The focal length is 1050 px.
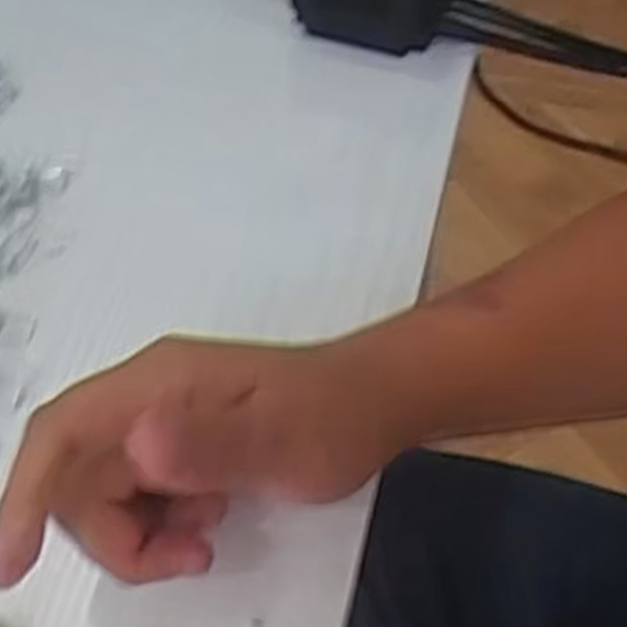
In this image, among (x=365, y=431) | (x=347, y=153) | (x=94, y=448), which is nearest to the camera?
(x=94, y=448)

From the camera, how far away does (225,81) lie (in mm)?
567

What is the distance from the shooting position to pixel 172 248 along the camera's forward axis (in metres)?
0.486

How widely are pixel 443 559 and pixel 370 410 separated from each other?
0.806 ft

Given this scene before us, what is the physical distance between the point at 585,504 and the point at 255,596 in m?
0.281

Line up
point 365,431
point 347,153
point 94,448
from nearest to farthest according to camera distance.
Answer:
point 94,448, point 365,431, point 347,153

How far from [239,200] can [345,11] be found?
0.457 ft

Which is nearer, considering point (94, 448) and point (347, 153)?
point (94, 448)

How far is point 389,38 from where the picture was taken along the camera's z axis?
0.586m

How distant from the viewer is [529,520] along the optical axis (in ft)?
1.928

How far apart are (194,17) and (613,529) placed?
0.373 meters

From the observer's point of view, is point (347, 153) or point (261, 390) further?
point (347, 153)

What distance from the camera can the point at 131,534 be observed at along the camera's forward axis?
33.9 cm

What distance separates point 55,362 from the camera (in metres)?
0.446

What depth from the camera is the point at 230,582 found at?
15.15 inches

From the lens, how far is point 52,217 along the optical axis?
1.639 feet

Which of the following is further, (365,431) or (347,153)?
(347,153)

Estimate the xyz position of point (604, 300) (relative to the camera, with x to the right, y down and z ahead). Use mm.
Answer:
(114, -5, 416)

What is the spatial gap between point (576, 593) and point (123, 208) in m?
0.307

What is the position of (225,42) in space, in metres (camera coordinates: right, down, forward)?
(-0.050, -0.153, 0.593)

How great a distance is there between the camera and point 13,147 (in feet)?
1.703

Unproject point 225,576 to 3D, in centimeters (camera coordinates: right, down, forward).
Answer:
(-3.2, 9.6, 38.7)

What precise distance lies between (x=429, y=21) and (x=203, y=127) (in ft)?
0.495
